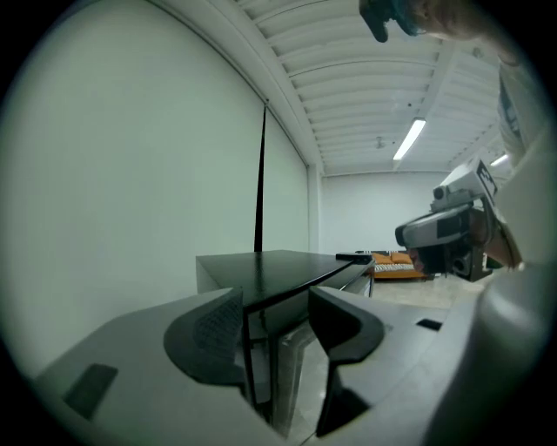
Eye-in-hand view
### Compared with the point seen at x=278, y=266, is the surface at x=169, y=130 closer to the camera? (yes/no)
no

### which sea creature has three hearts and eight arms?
an octopus

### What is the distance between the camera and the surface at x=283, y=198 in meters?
about 1.57 meters

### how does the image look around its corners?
dark, with a rounded fisheye edge

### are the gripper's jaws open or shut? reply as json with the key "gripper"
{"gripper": "open"}

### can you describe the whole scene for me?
it's a wide fisheye view from a gripper inside a white room with a ribbed ceiling and strip lights. a big pale panel fills the left side, with a dark flat-topped surface just past the black-tipped jaws. on the right there's part of a person and a grey device, and something orange sits near the back wall.

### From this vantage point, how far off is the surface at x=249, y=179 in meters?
about 1.02 meters

